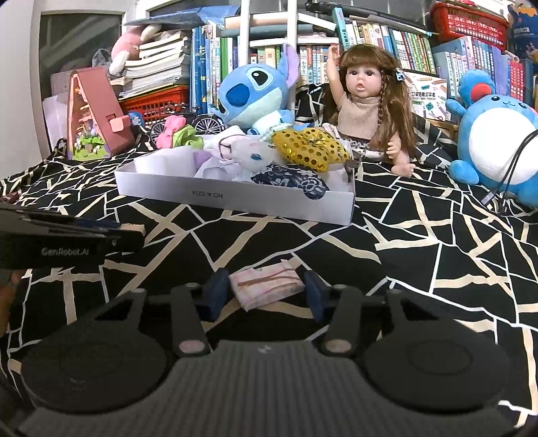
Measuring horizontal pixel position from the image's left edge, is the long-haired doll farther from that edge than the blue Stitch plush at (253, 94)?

yes

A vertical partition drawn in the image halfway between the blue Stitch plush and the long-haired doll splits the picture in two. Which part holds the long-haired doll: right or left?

right

